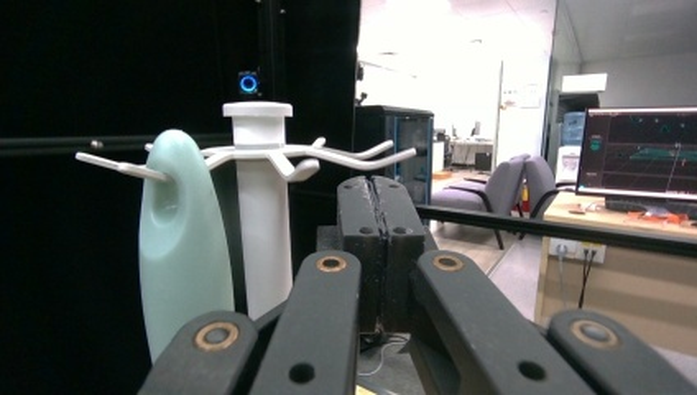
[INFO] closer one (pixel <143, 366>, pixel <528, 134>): Pixel <143, 366>
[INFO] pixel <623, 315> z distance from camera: 4.1 ft
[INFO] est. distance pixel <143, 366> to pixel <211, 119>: 2.8 ft
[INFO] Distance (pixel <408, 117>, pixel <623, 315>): 3.7 ft
